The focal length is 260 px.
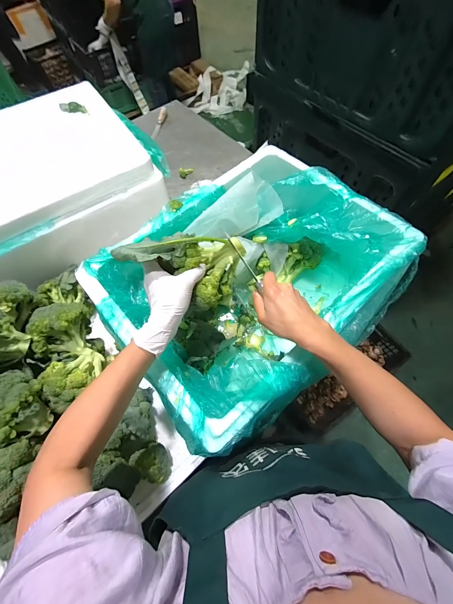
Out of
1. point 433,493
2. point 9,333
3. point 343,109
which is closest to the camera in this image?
point 433,493

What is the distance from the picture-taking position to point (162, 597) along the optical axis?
0.184 meters

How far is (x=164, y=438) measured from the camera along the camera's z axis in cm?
56.1

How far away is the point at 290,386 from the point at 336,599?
222mm

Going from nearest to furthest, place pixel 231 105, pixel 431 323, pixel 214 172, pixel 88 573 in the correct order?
pixel 88 573
pixel 214 172
pixel 431 323
pixel 231 105

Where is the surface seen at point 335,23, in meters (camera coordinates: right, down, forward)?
(0.231, -0.591, 0.551)

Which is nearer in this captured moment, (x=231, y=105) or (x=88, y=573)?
(x=88, y=573)

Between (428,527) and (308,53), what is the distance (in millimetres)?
892

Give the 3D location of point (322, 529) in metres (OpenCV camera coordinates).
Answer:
(0.087, 0.206, 0.235)

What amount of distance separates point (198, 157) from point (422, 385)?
1503 millimetres

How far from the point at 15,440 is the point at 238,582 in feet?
1.330

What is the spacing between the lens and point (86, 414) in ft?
1.035

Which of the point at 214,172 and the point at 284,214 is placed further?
the point at 214,172

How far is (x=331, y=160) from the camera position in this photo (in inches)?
29.88

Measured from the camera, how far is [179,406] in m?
0.391

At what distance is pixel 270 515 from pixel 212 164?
102.1 cm

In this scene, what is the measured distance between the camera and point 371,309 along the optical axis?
1.526ft

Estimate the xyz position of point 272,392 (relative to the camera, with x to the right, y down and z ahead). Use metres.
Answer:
(0.068, 0.133, 0.385)

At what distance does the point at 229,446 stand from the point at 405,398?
0.246m

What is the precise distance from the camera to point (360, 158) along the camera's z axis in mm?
674

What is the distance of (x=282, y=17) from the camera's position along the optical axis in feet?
2.031

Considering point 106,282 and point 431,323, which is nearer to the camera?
point 106,282

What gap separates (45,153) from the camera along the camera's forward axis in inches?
26.67
